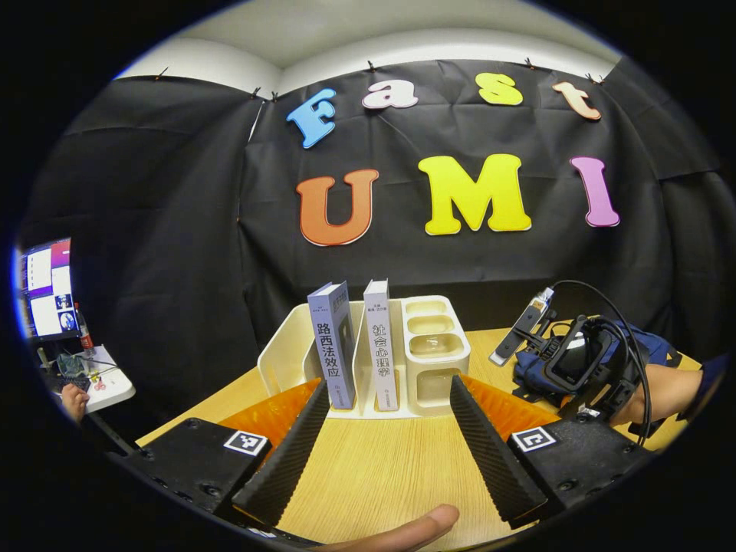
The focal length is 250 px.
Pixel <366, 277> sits 30.9 in from the camera.
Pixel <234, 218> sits 33.1 in from the camera.
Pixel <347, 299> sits 19.7 in from the camera.
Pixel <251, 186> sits 33.2 in from the camera.
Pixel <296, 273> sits 32.8 in from the camera.
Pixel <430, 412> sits 12.8 in from the camera.
